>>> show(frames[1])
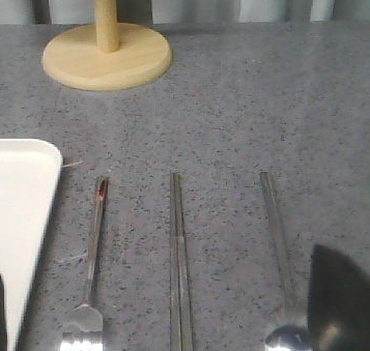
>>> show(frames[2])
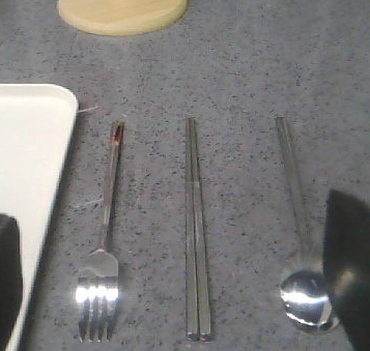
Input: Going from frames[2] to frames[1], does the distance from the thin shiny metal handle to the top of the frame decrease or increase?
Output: increase
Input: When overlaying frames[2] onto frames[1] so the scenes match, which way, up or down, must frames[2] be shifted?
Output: down
